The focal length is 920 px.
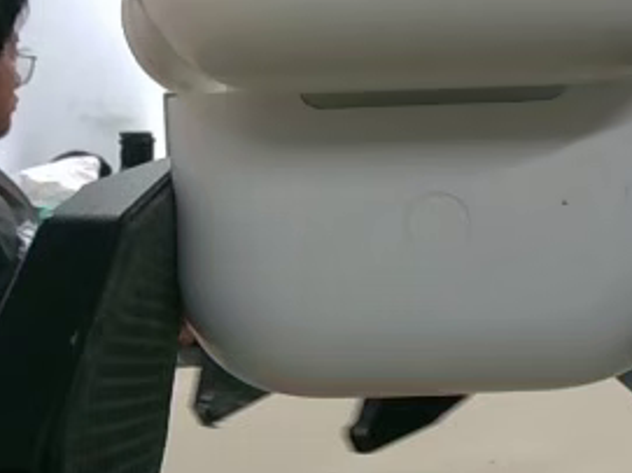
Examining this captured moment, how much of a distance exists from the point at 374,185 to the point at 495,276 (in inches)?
0.55

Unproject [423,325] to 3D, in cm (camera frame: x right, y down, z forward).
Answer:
(1.0, 0.8, 8.5)

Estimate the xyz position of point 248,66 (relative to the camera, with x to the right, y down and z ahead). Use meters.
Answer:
(-0.006, -0.014, 0.077)

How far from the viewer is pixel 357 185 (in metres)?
0.085

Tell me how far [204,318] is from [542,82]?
39mm

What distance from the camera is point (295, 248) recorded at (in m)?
0.086

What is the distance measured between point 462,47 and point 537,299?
25 mm

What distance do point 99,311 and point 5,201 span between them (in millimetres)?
1001

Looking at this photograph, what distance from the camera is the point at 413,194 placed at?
0.085 meters

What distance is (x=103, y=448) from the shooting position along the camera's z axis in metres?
0.071

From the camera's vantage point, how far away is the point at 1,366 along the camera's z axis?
0.217 ft

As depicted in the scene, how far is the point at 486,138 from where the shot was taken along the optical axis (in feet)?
0.275

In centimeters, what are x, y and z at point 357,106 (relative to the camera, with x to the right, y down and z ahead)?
(0.4, -1.2, 8.5)

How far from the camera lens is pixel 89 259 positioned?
0.242ft

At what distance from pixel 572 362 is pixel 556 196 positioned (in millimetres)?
16

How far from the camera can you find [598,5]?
71 mm

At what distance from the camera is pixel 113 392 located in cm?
7.2

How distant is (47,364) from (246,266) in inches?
1.00
